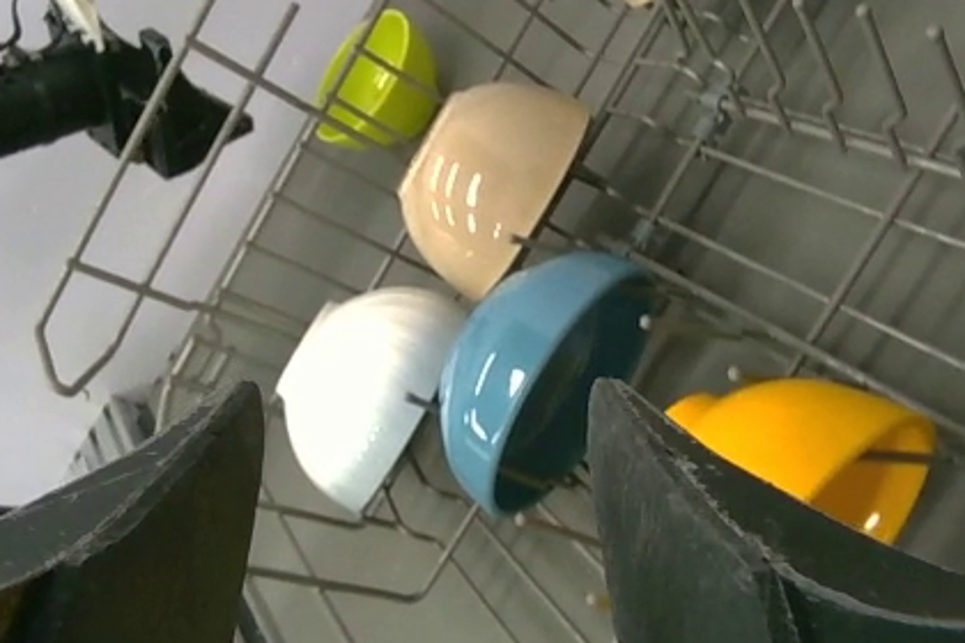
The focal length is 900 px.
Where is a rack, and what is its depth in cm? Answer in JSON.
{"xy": [832, 132], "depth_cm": 36.7}
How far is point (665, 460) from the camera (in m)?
0.106
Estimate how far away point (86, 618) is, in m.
0.073
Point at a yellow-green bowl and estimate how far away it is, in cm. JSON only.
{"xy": [389, 109], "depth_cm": 65.6}
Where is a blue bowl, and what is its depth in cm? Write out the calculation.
Position in the image: (557, 327)
Opposite edges: (467, 490), (604, 254)
Size in pixels = sqrt((604 - 467)**2 + (490 - 254)**2) = 273 px
Real size ~ 10.5 cm
Depth = focal length * real size / size in pixels = 900 * 10.5 / 273 = 34.6 cm
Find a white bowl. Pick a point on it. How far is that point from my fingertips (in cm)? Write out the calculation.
Where the fingertips would meet: pixel (425, 399), depth ~ 14.9 cm
White bowl: pixel (373, 350), depth ~ 41.8 cm
Ahead = object depth - fingertip depth = 41.8 - 14.9 = 26.9 cm
Right of the fingertips ~ -3.1 cm
Down from the fingertips ~ 1.4 cm
Straight-line distance = sqrt(ahead**2 + right**2 + down**2) = sqrt(26.9**2 + (-3.1)**2 + 1.4**2) = 27.1 cm
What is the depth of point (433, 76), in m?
0.682
